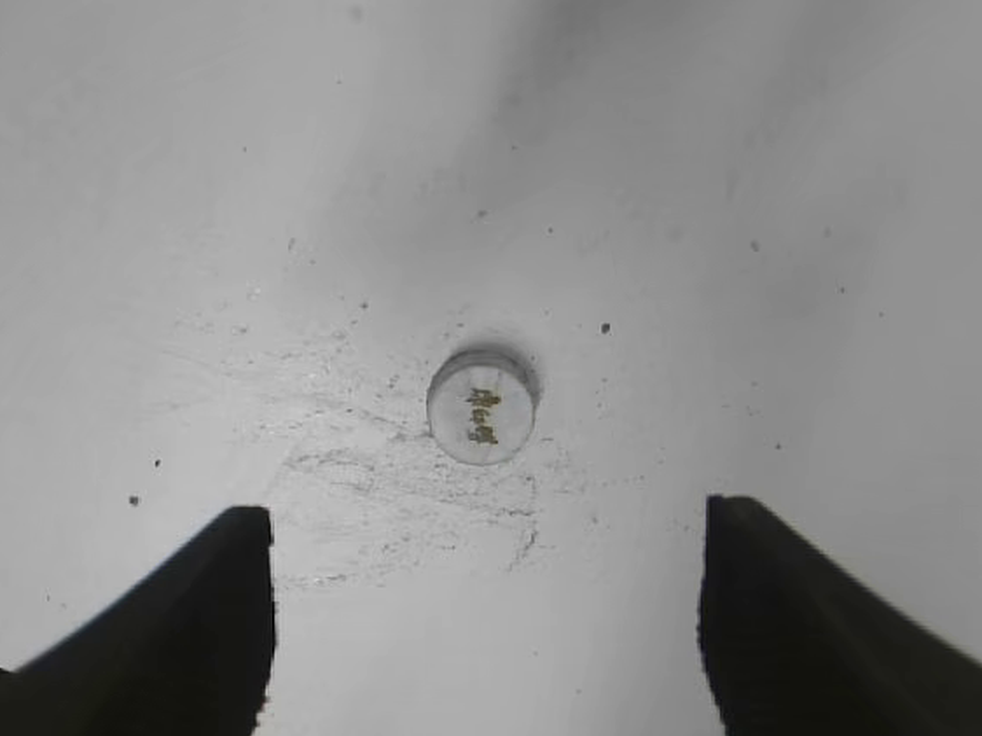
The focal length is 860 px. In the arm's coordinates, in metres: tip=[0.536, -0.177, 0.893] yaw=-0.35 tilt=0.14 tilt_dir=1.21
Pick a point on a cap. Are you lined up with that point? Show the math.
Cap: pixel (483, 402)
Where the gripper would land: (485, 375)
Offset right in the image ≈ 0.000 m
Offset up in the image ≈ -0.008 m
Image right, in the arm's axes = (cos(yaw), sin(yaw)) = (cos(-0.35), sin(-0.35)) = (0.939, -0.343)
Image up, in the arm's axes = (-sin(yaw), cos(yaw)) = (0.343, 0.939)
Move = offset right × image right + offset up × image up = 0.000 × (0.939, -0.343) + (-0.008) × (0.343, 0.939) = (-0.003, -0.008) m
Goal = tip + move = (0.536, -0.177) + (-0.003, -0.008) = (0.533, -0.185) m
Length of the move = √((-0.003)² + (-0.008)²) = 0.009 m
Lined up (within 0.02 m)? 0.009 < 0.02, so yes
